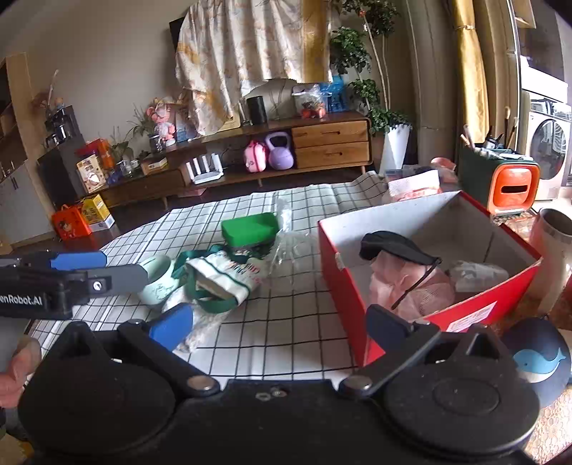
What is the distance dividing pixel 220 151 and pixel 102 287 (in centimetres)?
200.8

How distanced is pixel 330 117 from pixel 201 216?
131.6 centimetres

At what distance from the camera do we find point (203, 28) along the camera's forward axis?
1.348m

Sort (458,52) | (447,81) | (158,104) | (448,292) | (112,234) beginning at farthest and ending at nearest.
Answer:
(112,234)
(158,104)
(447,81)
(458,52)
(448,292)

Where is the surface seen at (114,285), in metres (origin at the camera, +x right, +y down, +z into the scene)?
(-0.106, 0.027, 0.146)

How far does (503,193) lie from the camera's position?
16.37 inches

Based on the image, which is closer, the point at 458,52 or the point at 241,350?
the point at 241,350

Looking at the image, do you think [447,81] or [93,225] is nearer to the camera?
[447,81]

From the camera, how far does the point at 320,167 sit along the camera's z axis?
1.711 metres

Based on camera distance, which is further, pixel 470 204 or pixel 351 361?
pixel 470 204

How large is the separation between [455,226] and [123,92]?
241.8cm

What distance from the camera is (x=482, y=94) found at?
102.4 centimetres

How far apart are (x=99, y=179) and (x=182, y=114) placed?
95.7 cm

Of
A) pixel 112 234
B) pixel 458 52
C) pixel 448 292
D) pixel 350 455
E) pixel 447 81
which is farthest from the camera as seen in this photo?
pixel 112 234

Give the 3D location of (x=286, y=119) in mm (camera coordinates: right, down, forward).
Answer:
(36, -879, 1758)

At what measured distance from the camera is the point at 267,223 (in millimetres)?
481

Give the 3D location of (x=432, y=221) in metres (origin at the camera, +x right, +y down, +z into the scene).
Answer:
(0.262, -0.038, 0.407)

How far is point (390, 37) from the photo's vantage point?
4.133ft

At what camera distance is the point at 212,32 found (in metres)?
1.357

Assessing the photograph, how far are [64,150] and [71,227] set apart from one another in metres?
0.729

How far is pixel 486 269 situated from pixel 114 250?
819 millimetres

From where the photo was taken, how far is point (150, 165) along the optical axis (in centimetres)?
179.3

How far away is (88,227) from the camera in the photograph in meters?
1.968
